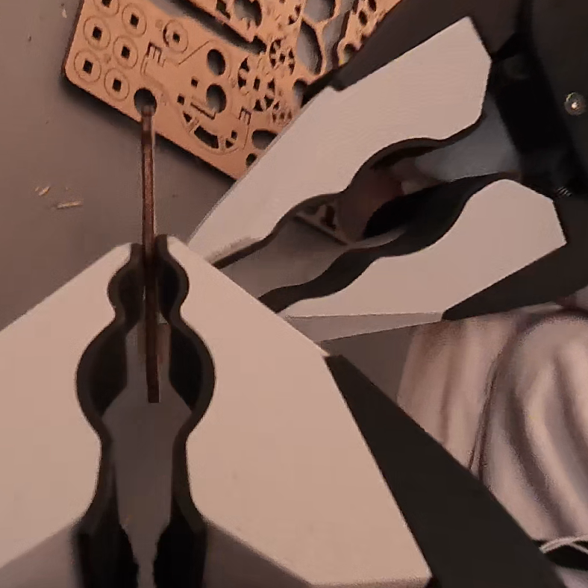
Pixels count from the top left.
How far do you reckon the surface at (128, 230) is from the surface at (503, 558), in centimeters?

about 16.6 cm

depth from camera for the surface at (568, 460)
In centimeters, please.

about 36.7 cm

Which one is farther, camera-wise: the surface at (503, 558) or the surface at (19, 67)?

the surface at (19, 67)

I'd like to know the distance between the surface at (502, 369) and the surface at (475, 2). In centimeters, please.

about 28.0 cm

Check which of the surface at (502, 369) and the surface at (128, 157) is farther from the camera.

the surface at (502, 369)

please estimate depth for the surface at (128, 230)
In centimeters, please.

about 20.8 cm

